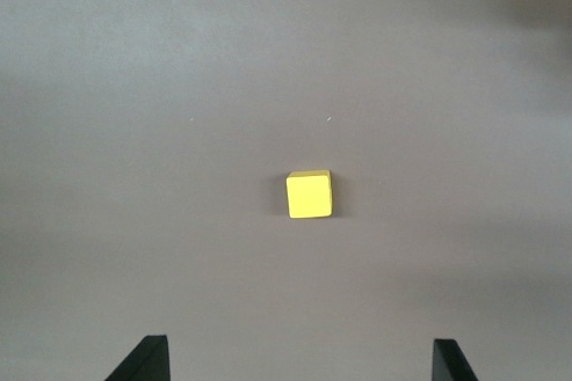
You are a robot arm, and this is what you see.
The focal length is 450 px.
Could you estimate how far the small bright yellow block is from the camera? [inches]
20.5 inches
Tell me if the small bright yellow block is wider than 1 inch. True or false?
True
